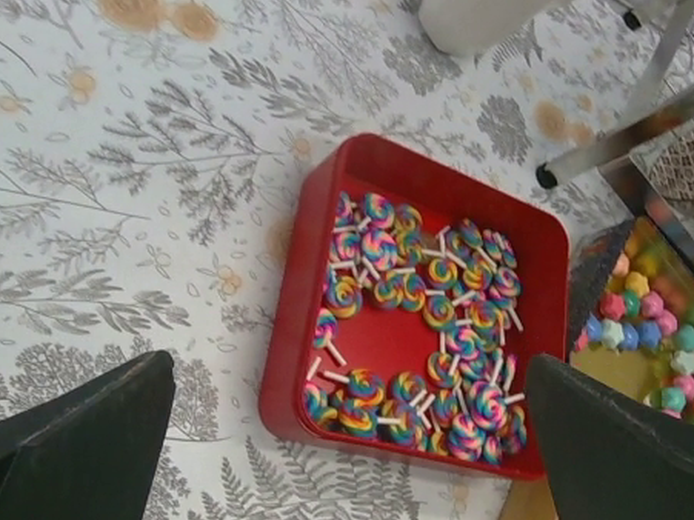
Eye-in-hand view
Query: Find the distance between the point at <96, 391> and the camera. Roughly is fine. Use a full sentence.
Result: The distance between the lens and the point at <96, 391> is 11 cm.
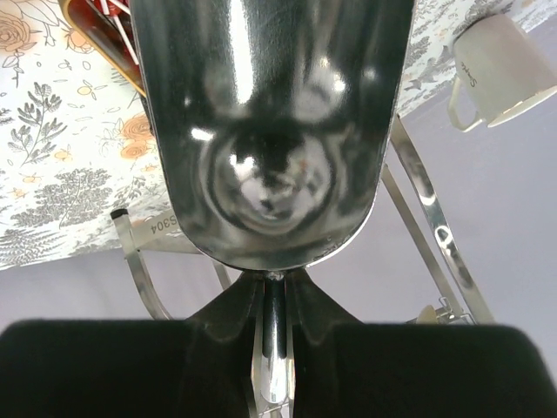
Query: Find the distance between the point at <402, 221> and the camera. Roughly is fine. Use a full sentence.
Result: The distance between the lens and the point at <402, 221> is 68 cm.
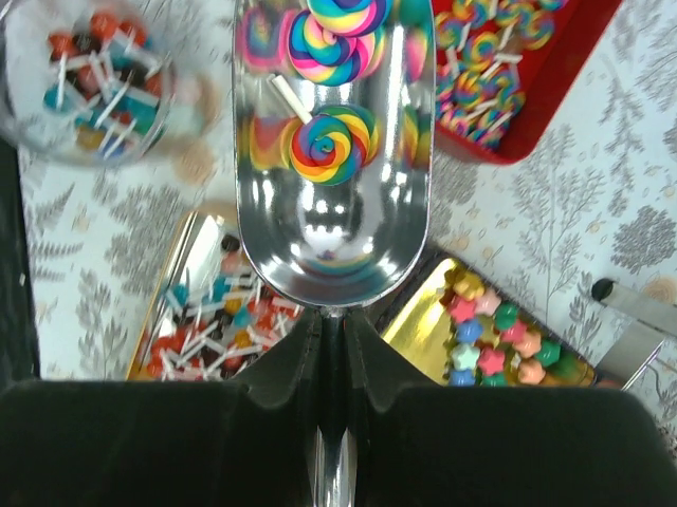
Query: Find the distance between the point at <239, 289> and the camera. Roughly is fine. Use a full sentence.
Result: The distance between the lens and the point at <239, 289> is 31 cm.
